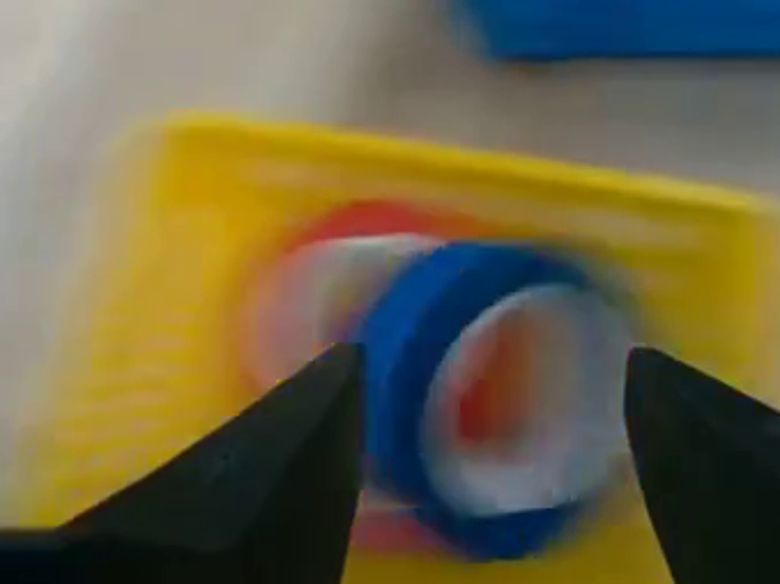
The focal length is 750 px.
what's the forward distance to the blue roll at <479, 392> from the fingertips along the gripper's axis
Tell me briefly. Close to 35 mm.
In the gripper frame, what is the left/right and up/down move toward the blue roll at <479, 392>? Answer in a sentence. The move is 0 mm to the left and 23 mm down.
